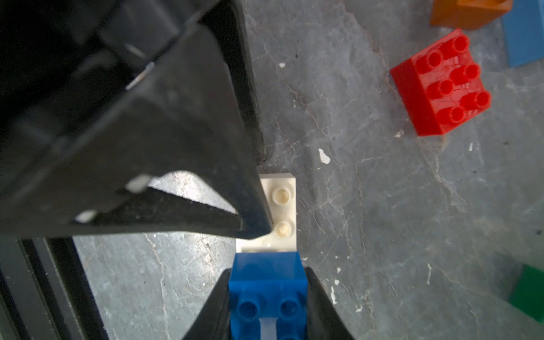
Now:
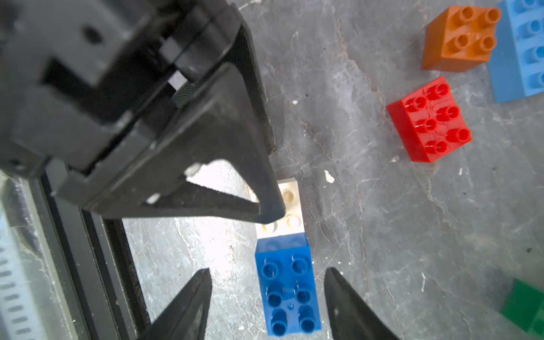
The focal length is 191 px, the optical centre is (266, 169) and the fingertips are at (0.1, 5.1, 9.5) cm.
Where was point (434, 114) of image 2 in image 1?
[449, 75]
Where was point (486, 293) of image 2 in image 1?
[495, 281]
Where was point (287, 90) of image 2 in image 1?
[273, 49]
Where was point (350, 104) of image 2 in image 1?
[348, 67]
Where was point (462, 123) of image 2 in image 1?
[481, 85]
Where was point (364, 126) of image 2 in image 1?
[365, 94]
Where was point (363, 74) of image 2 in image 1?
[363, 31]
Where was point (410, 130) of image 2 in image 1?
[420, 96]
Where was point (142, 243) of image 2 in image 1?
[94, 246]
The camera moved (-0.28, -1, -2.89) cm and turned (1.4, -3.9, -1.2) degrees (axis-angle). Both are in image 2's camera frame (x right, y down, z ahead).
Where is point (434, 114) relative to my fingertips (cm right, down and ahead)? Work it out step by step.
Match in image 1: (449, 75)
Lens distortion: small
With the camera's turn undone = (449, 75) rotated by (-1.4, 3.9, 1.2) degrees = (475, 78)
Disparity in x = 475 - 434 = 41 px
Pixels from centre = 475 - 266 = 209 px
Depth = (focal length * move right - pixels from centre * move ahead) / disparity = (191 * (-0.28) - 209 * (-2.89)) / 41 = (-53.48 - (-604.01)) / 41 = 550.53 / 41 = 13.4 cm
Right of the camera ≈ 11.8 cm
Down from the camera ≈ -3.6 cm
From the fingertips = (right, down, depth) - fingertips = (11.8, -3.6, 13.4) - (0.1, 5.1, 9.5) = (11.7, -8.7, 3.9) cm
Would the fingertips close on that exact spot? no
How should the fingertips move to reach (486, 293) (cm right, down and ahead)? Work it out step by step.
Match in image 1: (495, 281)
Lens distortion: small
With the camera's turn undone = (495, 281) rotated by (-1.4, 3.9, 1.2) degrees = (531, 304)
Disparity in x = 531 - 486 = 45 px
Pixels from centre = 531 - 266 = 265 px
Depth = (focal length * move right - pixels from centre * move ahead) / disparity = (191 * (-0.28) - 265 * (-2.89)) / 45 = (-53.48 - (-765.85)) / 45 = 712.37 / 45 = 15.8 cm
Right of the camera ≈ 18.3 cm
Down from the camera ≈ 9.6 cm
From the fingertips = (right, down, depth) - fingertips = (18.3, 9.6, 15.8) - (0.1, 5.1, 9.5) = (18.2, 4.5, 6.3) cm
Would the fingertips close on that exact spot? no
